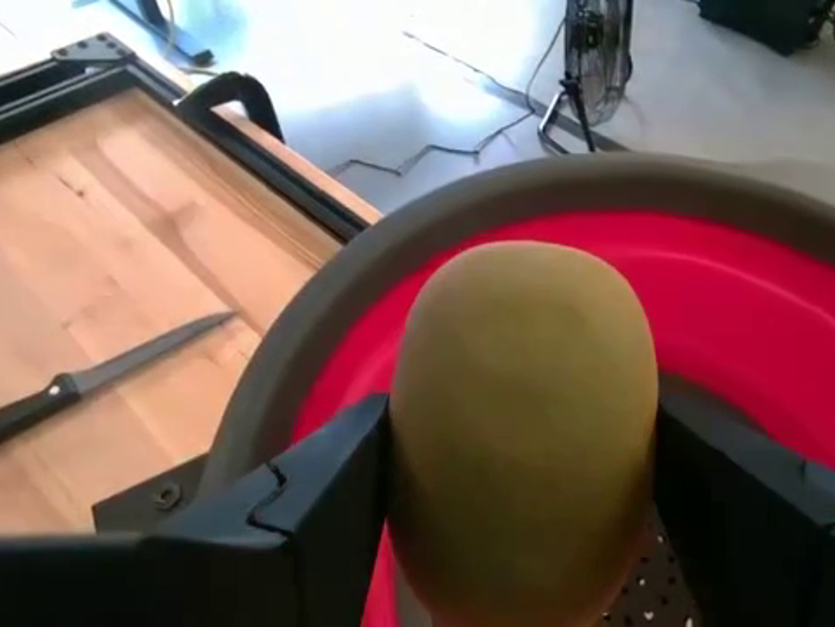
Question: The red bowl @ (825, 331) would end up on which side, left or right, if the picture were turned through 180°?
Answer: left

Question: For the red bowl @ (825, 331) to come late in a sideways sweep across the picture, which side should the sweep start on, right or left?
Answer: left

